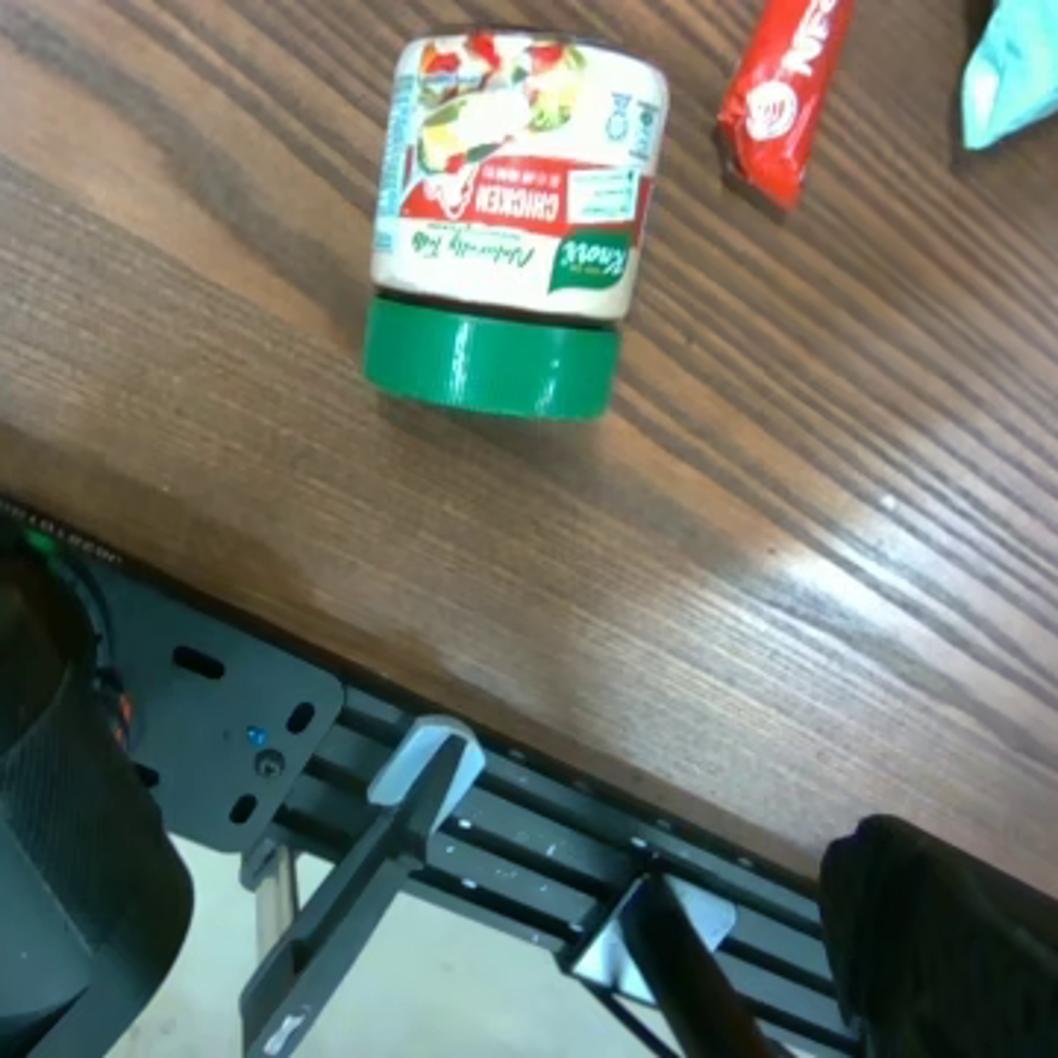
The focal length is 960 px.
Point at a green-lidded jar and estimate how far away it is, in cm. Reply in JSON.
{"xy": [527, 116], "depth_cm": 20.8}
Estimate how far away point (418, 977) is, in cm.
34.9
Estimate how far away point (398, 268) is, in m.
0.230
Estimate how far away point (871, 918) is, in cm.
9.2
